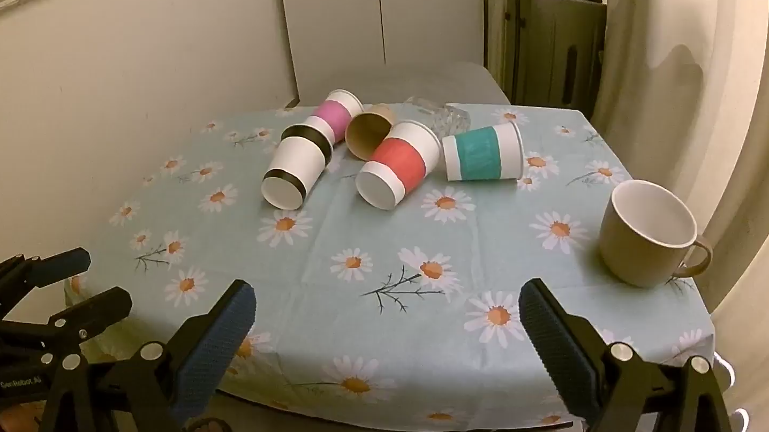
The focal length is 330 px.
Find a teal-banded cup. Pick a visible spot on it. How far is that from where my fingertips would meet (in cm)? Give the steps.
Where the fingertips would meet: pixel (388, 284), depth ≈ 12.9 cm
Teal-banded cup: pixel (488, 153), depth ≈ 35.9 cm
Ahead = object depth - fingertip depth = 35.9 - 12.9 = 23.0 cm
Right of the fingertips ≈ 11.6 cm
Down from the fingertips ≈ -8.2 cm
Total distance = √(ahead² + right² + down²) = √(23.0² + 11.6² + (-8.2)²) = 27.0 cm
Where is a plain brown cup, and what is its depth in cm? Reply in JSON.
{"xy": [651, 220], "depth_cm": 25.8}
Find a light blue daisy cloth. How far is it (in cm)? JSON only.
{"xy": [387, 322], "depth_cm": 25.4}
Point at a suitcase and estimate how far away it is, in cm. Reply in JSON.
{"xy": [556, 34], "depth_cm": 92.9}
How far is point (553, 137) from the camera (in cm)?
47.7
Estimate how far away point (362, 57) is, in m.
1.577
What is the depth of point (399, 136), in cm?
37.2
